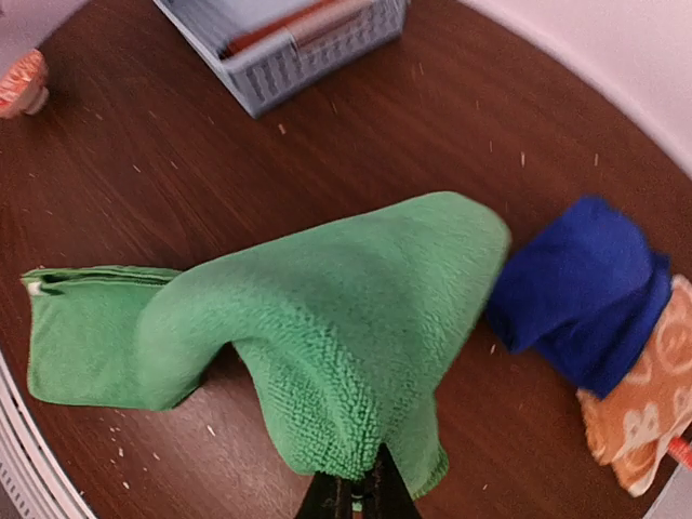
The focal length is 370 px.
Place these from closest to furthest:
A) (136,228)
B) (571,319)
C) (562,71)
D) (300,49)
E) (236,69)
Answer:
(571,319) → (236,69) → (300,49) → (136,228) → (562,71)

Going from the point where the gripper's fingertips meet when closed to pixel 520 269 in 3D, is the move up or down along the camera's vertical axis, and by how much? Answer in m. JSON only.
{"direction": "up", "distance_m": 0.046}

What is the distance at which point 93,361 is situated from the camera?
0.875ft

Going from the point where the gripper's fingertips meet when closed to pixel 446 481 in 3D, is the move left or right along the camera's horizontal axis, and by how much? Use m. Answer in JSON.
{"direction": "right", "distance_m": 0.072}

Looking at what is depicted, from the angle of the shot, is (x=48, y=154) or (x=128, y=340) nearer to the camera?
(x=128, y=340)

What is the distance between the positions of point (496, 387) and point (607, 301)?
107 millimetres

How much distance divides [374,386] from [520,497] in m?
0.251

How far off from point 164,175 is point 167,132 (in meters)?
0.054

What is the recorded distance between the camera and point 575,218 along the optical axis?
26.4 centimetres

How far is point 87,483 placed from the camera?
0.247m

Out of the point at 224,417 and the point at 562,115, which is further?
the point at 562,115

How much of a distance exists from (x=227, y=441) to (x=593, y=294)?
0.298 metres

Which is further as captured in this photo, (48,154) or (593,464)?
(48,154)

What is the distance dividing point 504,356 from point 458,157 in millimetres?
174

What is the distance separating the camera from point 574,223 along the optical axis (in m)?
0.262

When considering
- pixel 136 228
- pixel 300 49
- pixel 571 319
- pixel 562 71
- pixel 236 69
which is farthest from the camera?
pixel 562 71

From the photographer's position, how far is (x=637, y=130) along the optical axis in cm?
31.0

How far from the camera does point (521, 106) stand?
0.321 m

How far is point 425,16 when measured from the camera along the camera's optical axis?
0.360 metres

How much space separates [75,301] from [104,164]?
0.507 ft

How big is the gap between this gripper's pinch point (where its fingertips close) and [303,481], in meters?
0.199

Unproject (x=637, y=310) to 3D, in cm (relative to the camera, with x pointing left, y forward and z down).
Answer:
(-23.6, 23.7, 4.4)

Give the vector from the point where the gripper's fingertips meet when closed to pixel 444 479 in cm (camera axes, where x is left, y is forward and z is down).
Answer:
(-7.1, 15.0, 11.7)

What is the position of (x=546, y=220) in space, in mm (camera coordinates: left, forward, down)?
(-170, 289, -33)

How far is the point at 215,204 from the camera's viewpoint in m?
0.310

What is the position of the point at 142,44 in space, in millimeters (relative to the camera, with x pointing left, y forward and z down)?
(284, 383, -288)

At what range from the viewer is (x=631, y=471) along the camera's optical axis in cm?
21.2
